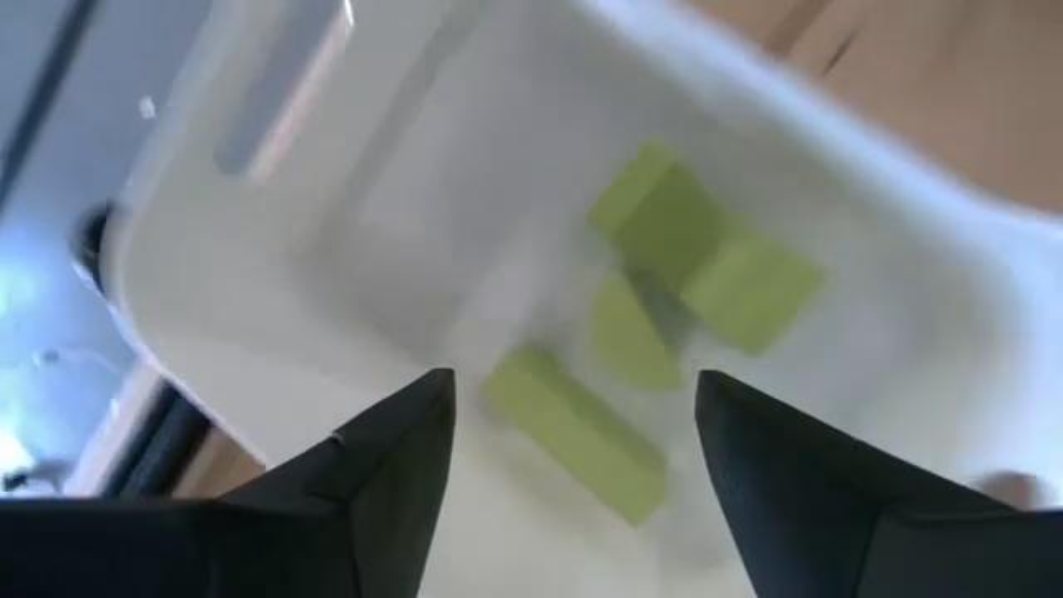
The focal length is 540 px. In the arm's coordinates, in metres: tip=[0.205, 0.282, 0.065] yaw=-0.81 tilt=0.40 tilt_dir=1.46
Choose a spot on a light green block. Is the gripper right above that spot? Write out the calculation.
Light green block: at (533, 392)
Going straight down, the gripper lands at: (612, 364)
Error right in the picture ≈ -0.023 m
Error up in the picture ≈ -0.010 m
Picture right, in the arm's axes = (cos(yaw), sin(yaw)) = (cos(-0.81), sin(-0.81)) = (0.689, -0.724)
Picture up, in the arm's axes = (-sin(yaw), cos(yaw)) = (0.724, 0.689)
Move = error right × picture right + error up × picture up = -0.023 × (0.689, -0.724) + (-0.010) × (0.724, 0.689) = (-0.023, 0.010) m
Target = tip + move = (0.205, 0.282) + (-0.023, 0.010) = (0.182, 0.292) m
Length of the move = √((-0.023)² + 0.010²) = 0.025 m
Lined up (within 0.02 m)? 0.025 ≥ 0.02, so no
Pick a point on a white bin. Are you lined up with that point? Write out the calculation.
White bin: at (374, 173)
Going straight down, the gripper lands at: (612, 364)
Error right in the picture ≈ -0.086 m
Error up in the picture ≈ 0.062 m
Picture right, in the arm's axes = (cos(yaw), sin(yaw)) = (cos(-0.81), sin(-0.81)) = (0.689, -0.724)
Picture up, in the arm's axes = (-sin(yaw), cos(yaw)) = (0.724, 0.689)
Move = error right × picture right + error up × picture up = -0.086 × (0.689, -0.724) + 0.062 × (0.724, 0.689) = (-0.014, 0.105) m
Target = tip + move = (0.205, 0.282) + (-0.014, 0.105) = (0.191, 0.387) m
Length of the move = √((-0.014)² + 0.105²) = 0.106 m
Lined up (within 0.02 m)? 0.106 ≥ 0.02, so no
